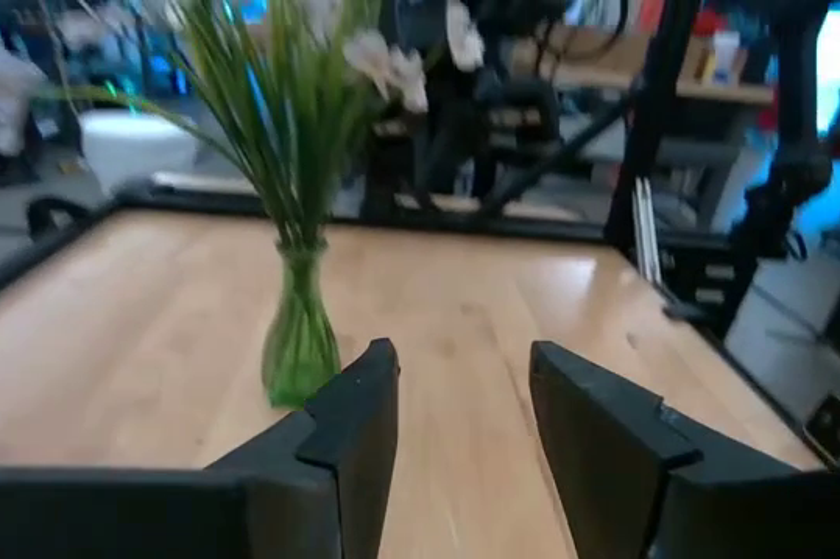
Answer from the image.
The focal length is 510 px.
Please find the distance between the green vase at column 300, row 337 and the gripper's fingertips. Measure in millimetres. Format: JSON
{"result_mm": 292}

